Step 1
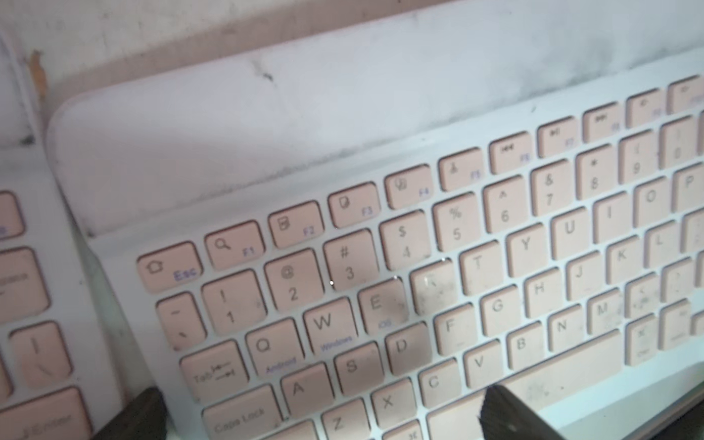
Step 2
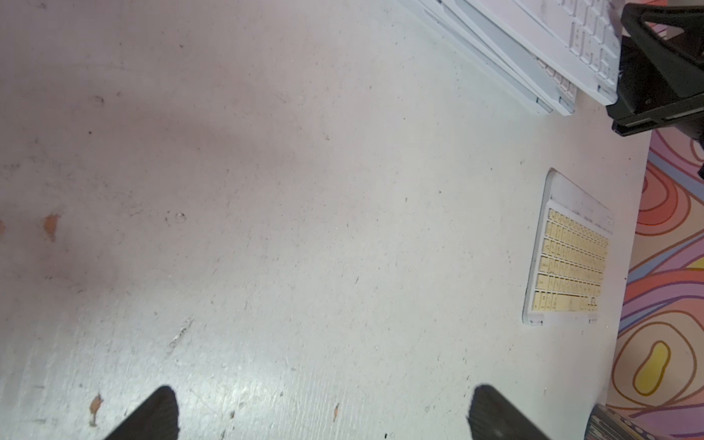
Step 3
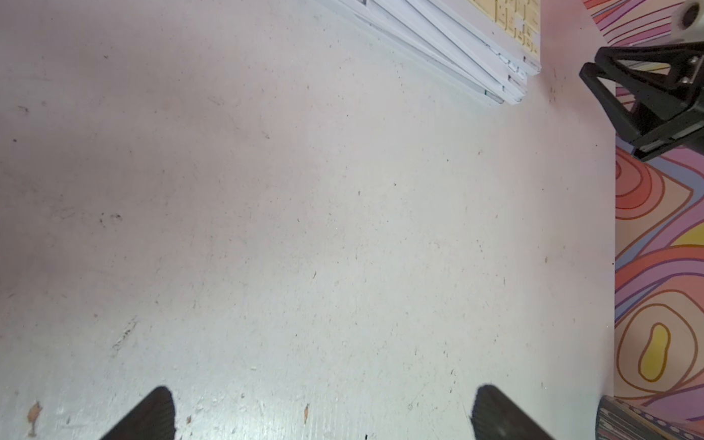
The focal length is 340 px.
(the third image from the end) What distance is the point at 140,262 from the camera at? The z-distance from the camera to the point at 140,262 is 8.0 cm.
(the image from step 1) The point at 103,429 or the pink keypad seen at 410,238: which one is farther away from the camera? Between the point at 103,429 and the pink keypad seen at 410,238, the one lying at greater depth is the pink keypad seen at 410,238.
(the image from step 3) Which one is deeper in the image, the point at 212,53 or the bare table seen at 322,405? Of the pair the bare table seen at 322,405 and the point at 212,53, the one farther out is the bare table seen at 322,405.
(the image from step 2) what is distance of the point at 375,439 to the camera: The photo places the point at 375,439 at a depth of 22.2 cm.
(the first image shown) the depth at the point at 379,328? The depth at the point at 379,328 is 10.5 cm.
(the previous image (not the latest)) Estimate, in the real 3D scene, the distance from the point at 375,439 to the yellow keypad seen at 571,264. Measured in 3D, the distance from the point at 375,439 to the yellow keypad seen at 571,264 is 32.4 cm.
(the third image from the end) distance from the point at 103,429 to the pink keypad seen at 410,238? Measured point to point, the point at 103,429 and the pink keypad seen at 410,238 are 8.8 cm apart.
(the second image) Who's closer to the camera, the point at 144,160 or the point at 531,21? Between the point at 144,160 and the point at 531,21, the one that comes first in depth is the point at 144,160.
